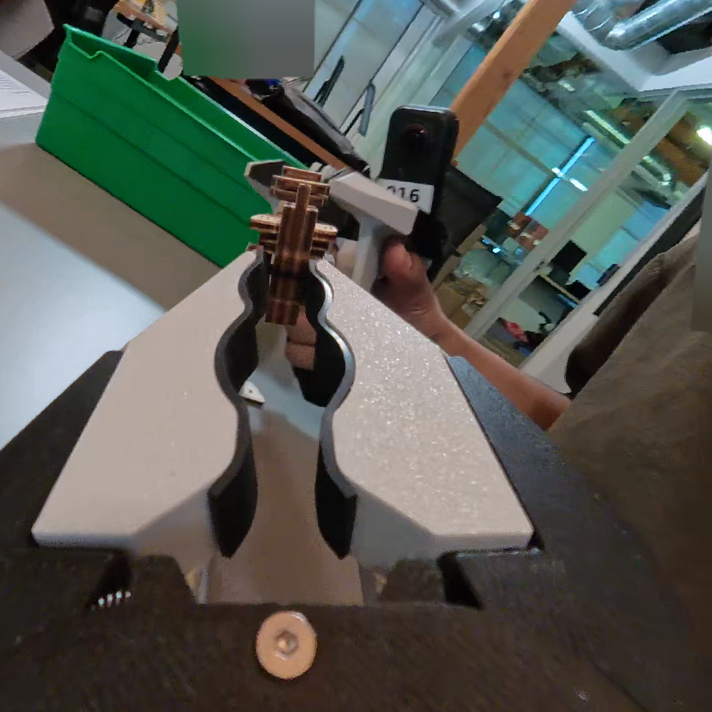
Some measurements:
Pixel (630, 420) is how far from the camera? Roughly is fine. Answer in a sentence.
The camera is 33 centimetres from pixel (630, 420).
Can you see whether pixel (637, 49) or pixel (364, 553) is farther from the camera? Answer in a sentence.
I think pixel (637, 49).
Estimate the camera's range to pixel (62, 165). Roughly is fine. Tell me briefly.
Looks like 40 centimetres.
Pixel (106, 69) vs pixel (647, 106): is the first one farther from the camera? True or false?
false
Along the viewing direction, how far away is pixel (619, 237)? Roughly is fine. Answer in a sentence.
Its depth is about 498 centimetres.
